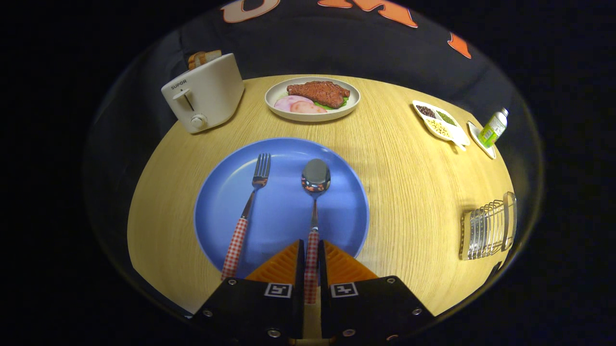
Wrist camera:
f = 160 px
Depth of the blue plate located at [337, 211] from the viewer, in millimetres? 183 millimeters.
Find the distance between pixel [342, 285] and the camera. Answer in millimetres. 66 millimeters.
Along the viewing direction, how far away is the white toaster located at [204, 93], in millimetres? 192 millimeters.
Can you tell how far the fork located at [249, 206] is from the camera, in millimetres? 179 millimeters.
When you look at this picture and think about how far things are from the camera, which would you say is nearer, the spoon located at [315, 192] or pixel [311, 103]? The spoon located at [315, 192].
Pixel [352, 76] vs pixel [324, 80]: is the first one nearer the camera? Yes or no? No.
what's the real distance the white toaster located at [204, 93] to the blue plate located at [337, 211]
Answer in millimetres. 314 millimeters.
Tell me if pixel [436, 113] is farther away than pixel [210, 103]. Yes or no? Yes.
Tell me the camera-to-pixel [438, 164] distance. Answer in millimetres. 223 millimeters.
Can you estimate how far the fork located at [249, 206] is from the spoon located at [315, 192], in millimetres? 84 millimeters.
